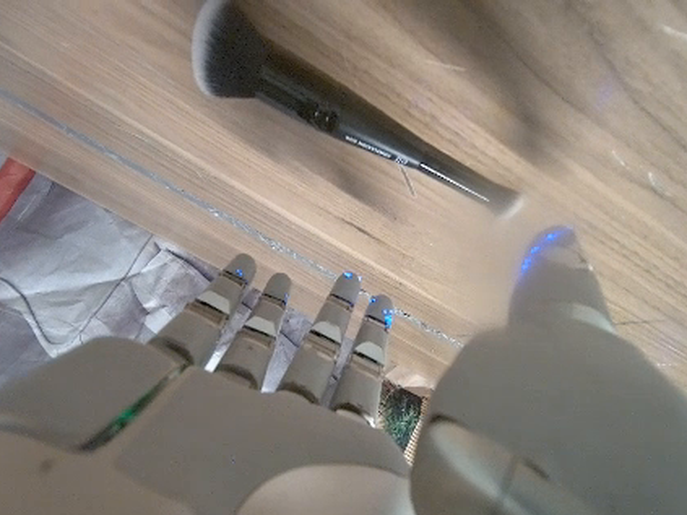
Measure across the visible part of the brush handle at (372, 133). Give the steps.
True size ≈ 12.8 cm
Opposite edges: (262, 70), (509, 211)
Size in the image = √((509 − 262)² + (211 − 70)²) = 284 px
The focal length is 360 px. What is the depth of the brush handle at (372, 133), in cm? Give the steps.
Distance from the camera = focal length × true size ÷ size in the image = 360 × 12.8 ÷ 284 = 16.2 cm
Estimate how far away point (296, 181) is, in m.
0.24
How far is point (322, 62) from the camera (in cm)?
14.4
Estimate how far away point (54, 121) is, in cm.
32.7
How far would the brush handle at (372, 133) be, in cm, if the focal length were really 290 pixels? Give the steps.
Distance from the camera = focal length × true size ÷ size in the image = 290 × 12.8 ÷ 284 = 13.1 cm
